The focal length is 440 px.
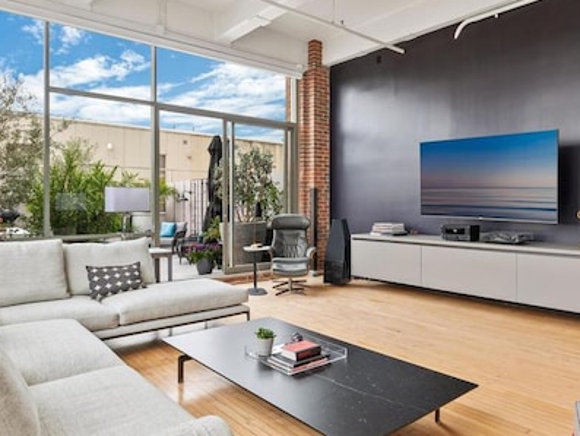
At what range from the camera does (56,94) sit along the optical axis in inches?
199

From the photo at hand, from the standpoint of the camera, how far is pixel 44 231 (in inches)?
196

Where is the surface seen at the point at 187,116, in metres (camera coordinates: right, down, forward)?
(-1.41, -1.41, 6.20)

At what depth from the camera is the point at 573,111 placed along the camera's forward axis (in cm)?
449

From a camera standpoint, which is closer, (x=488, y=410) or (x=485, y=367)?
(x=488, y=410)

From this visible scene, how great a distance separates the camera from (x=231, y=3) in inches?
229

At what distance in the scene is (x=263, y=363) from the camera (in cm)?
254

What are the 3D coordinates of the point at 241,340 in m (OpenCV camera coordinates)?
(-0.31, 0.79, 2.92)

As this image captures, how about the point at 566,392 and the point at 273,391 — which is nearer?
the point at 273,391

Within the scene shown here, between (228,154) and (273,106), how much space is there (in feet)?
3.83

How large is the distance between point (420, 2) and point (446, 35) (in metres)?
0.56

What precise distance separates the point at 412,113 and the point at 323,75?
1851 mm

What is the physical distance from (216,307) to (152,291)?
544 millimetres

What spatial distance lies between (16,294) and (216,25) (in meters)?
4.31

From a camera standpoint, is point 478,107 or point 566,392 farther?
point 478,107

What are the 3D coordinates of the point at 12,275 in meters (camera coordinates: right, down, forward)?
(-2.09, 0.43, 3.47)

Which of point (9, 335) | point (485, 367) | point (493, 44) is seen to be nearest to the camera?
point (9, 335)

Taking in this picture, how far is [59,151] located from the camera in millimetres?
5107

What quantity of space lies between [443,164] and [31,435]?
16.6 feet

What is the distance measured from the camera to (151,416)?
1640 mm

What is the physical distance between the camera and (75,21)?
502 cm

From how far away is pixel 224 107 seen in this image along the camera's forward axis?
657cm

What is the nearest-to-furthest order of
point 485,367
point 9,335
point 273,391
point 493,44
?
point 273,391 < point 9,335 < point 485,367 < point 493,44
